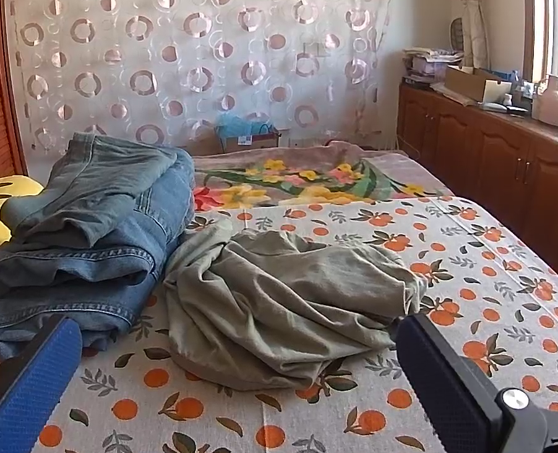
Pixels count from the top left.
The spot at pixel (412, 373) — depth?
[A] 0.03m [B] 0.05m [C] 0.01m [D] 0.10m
[D] 0.10m
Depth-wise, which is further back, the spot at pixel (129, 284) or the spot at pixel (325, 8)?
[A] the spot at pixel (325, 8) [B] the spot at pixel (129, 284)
[A] the spot at pixel (325, 8)
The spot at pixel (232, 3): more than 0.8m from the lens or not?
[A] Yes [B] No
[A] Yes
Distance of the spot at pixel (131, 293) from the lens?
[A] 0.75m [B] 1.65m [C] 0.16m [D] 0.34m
[D] 0.34m
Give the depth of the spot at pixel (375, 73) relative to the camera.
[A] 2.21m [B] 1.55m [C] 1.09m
[A] 2.21m
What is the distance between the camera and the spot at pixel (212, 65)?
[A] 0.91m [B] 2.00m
[B] 2.00m
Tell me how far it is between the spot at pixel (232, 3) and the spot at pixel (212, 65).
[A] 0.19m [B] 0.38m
[B] 0.38m
